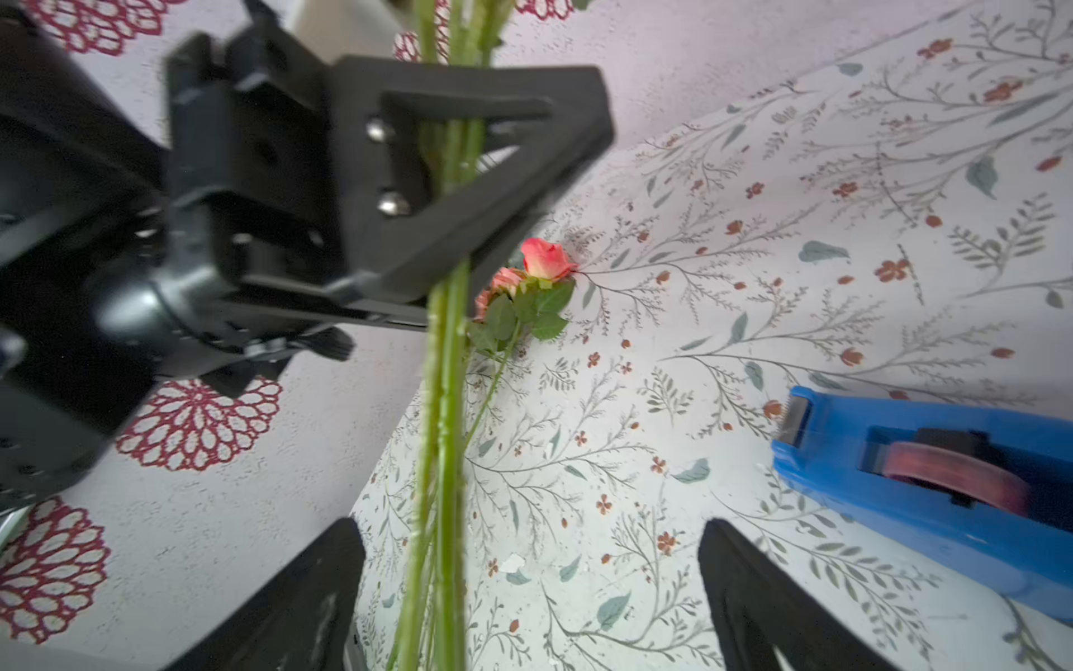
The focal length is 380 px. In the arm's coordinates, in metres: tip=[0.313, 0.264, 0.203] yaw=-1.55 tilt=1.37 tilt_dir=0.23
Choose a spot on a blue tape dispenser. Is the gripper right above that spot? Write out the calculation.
Blue tape dispenser: at (930, 464)
Going straight down, the gripper lands at: (804, 652)
Gap right in the image ≈ 0.086 m
Gap up in the image ≈ 0.039 m
Image right, in the arm's axes = (cos(yaw), sin(yaw)) = (cos(-1.55), sin(-1.55)) = (0.021, -1.000)
Image up, in the arm's axes = (-sin(yaw), cos(yaw)) = (1.000, 0.021)
Move = gap right × image right + gap up × image up = 0.086 × (0.021, -1.000) + 0.039 × (1.000, 0.021) = (0.041, -0.085) m
Target = tip + move = (0.313, 0.264) + (0.041, -0.085) = (0.354, 0.179) m
Length of the move = √(0.041² + (-0.085)²) = 0.094 m
Lined up (within 0.02 m)? 0.094 ≥ 0.02, so no
